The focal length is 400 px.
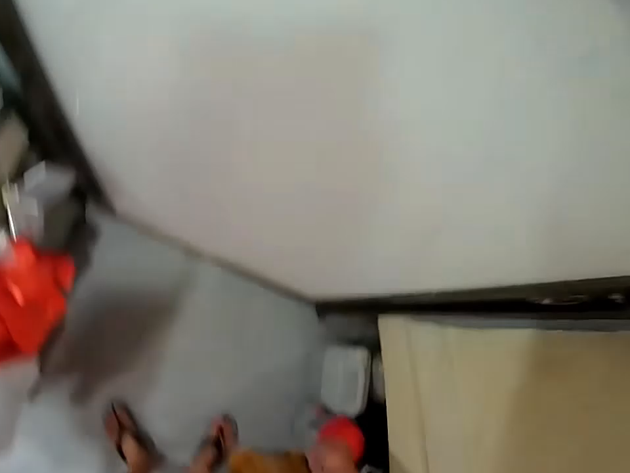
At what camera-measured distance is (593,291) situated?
41.6 centimetres

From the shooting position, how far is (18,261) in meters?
0.569

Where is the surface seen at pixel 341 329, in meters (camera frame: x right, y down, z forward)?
(0.099, 0.331, 1.429)

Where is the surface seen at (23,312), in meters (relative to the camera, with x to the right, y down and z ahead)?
(-0.533, 0.128, 0.592)

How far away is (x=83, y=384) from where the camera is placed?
3.577 feet

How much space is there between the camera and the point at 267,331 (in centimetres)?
135.0

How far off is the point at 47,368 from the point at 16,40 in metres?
1.100

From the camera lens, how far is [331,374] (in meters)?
1.150

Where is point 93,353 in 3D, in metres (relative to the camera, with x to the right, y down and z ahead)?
(-0.709, 0.366, 1.117)

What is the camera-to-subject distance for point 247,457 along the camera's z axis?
1180 millimetres

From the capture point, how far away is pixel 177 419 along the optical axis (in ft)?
3.733

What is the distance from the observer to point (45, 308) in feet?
2.162

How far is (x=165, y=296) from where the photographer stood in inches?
47.79

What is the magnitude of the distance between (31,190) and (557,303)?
2.853 ft

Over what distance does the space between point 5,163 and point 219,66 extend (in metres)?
0.541
